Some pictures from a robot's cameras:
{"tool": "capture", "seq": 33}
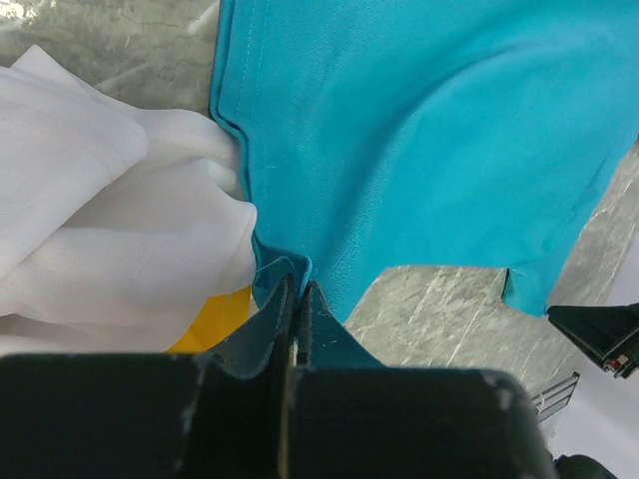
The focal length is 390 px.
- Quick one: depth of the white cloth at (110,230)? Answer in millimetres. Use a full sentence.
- The scene depth at the white cloth at (110,230) is 118 mm.
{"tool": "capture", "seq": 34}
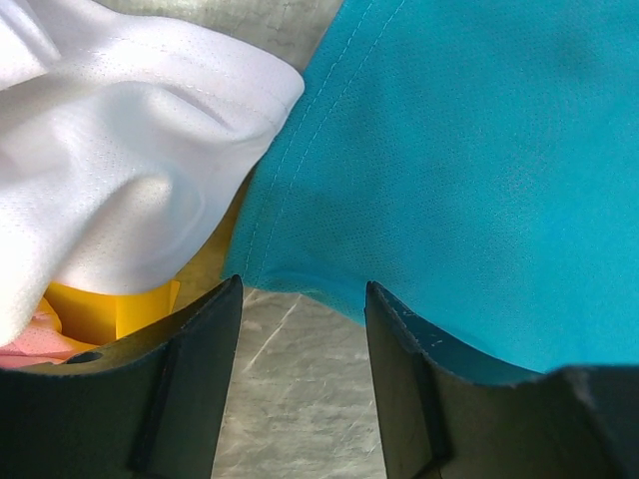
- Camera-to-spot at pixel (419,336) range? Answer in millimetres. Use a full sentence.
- The spot at pixel (419,336) has a depth from the camera of 91 mm.
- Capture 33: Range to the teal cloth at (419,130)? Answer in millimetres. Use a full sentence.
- The distance from the camera to the teal cloth at (419,130) comes out to 243 mm.
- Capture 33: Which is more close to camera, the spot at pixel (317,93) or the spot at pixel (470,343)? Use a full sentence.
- Of the spot at pixel (470,343) and the spot at pixel (317,93), the one nearer the lens is the spot at pixel (317,93).
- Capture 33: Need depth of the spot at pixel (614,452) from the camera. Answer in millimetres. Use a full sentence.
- The distance between the lens and the spot at pixel (614,452) is 729 mm.
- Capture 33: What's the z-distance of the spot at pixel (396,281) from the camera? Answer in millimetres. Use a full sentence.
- The distance from the camera to the spot at pixel (396,281) comes out to 308 mm.
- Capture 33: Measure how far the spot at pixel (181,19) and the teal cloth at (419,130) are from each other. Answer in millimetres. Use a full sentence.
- The teal cloth at (419,130) lies at a distance from the spot at pixel (181,19) of about 148 mm.
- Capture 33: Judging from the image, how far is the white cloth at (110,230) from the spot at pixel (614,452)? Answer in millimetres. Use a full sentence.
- In the real scene, the white cloth at (110,230) and the spot at pixel (614,452) are separated by 959 mm, point to point.
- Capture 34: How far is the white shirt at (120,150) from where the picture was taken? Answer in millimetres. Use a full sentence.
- The range from the camera to the white shirt at (120,150) is 85 mm.
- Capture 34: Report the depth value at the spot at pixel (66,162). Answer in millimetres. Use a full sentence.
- The distance between the lens and the spot at pixel (66,162) is 82 mm.
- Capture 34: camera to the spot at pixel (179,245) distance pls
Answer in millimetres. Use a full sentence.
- The camera sees the spot at pixel (179,245) at a depth of 98 mm.
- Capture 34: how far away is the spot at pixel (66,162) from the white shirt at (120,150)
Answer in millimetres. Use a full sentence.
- The distance separating the white shirt at (120,150) and the spot at pixel (66,162) is roughly 11 mm.
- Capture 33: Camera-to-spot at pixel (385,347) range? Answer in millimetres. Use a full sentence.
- In camera coordinates, the spot at pixel (385,347) has a depth of 332 mm.
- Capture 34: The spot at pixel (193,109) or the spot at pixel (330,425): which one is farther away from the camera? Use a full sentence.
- Ranking the spot at pixel (193,109) and the spot at pixel (330,425) by depth, the farther comes out as the spot at pixel (330,425).
